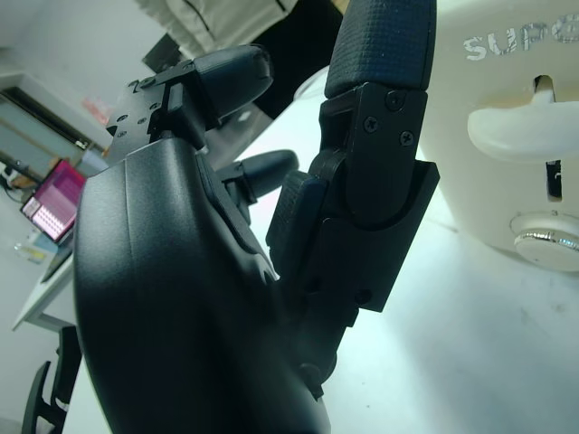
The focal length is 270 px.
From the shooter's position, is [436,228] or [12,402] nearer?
[436,228]

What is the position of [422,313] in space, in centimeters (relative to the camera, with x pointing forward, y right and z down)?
(15.7, 8.2, 6.1)

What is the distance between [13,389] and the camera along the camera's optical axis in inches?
50.80

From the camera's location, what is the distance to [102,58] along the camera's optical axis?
7.482 ft

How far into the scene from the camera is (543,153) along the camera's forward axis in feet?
0.20

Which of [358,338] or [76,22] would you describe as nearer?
[358,338]

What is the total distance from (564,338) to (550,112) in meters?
0.11

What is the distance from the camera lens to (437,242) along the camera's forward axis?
0.571 ft

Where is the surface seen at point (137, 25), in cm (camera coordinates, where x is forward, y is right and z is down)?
(216.4, -117.5, -149.7)

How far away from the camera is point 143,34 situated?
2.20 meters

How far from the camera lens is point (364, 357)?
0.16 meters

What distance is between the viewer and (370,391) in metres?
0.15

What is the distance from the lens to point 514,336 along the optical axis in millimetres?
125

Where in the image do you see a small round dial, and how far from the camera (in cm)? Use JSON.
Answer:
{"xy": [547, 240], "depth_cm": 9.7}

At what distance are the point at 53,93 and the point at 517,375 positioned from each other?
132.12 inches

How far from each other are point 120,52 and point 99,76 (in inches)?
11.67

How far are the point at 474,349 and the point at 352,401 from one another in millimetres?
72

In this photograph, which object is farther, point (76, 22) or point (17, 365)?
point (76, 22)
